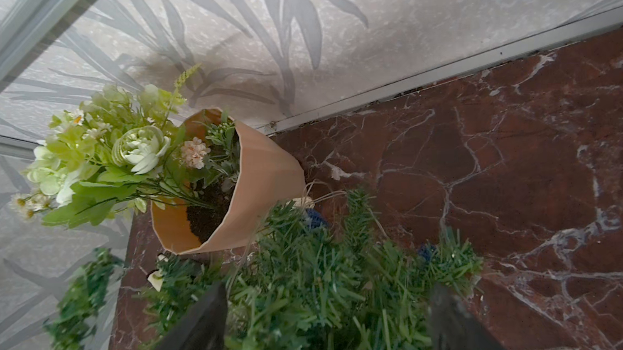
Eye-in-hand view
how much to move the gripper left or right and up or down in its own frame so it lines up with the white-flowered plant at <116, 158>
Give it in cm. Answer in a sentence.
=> The gripper should go 23.2 cm to the left and 7.3 cm down.
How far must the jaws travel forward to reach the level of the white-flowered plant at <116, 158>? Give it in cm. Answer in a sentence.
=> The remaining forward travel before the fingers are even with the white-flowered plant at <116, 158> is 20.1 cm.
